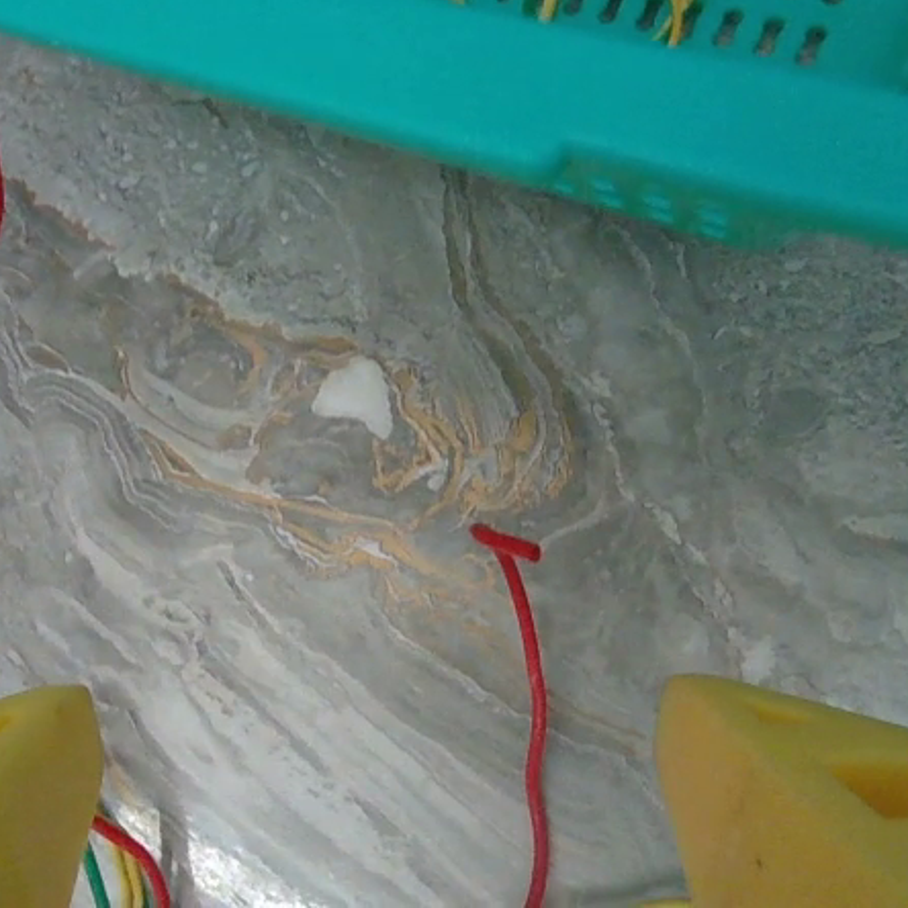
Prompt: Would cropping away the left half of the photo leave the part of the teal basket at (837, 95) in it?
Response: yes

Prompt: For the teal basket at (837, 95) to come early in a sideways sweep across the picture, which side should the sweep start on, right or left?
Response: right

